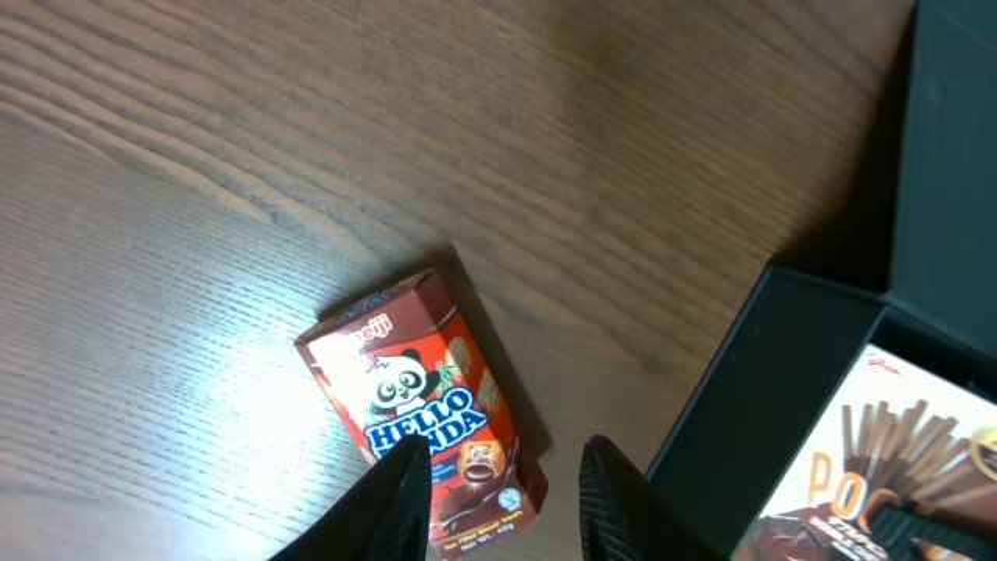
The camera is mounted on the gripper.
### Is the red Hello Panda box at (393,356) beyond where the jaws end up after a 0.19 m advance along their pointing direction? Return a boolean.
false

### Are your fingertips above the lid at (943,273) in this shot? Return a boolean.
false

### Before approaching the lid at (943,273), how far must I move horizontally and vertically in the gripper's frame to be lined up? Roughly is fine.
21 cm right, then 3 cm down

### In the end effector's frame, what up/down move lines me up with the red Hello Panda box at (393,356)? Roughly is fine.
6 cm down

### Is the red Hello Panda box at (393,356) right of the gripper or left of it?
left

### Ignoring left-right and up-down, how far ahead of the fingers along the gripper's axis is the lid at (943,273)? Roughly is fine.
14 cm

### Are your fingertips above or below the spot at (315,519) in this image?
above

